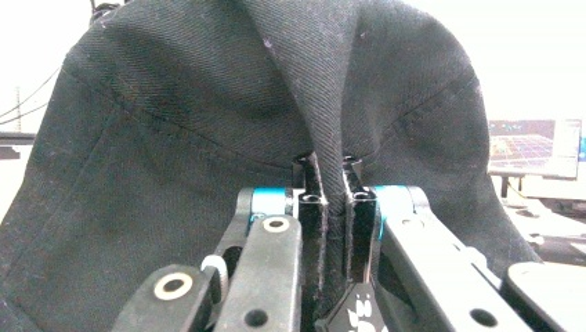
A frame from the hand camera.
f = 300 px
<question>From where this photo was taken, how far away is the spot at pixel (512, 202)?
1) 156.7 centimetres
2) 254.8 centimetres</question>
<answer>1</answer>
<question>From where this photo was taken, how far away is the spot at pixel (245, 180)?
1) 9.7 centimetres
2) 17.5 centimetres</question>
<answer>2</answer>
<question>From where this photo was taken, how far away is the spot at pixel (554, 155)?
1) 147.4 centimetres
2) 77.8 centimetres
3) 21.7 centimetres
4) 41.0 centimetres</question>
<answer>1</answer>
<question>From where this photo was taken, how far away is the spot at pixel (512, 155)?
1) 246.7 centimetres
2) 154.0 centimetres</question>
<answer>2</answer>
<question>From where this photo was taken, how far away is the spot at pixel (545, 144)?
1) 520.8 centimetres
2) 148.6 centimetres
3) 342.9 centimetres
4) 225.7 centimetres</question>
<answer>2</answer>
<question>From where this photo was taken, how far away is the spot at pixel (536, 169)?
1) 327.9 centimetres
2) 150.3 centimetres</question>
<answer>2</answer>
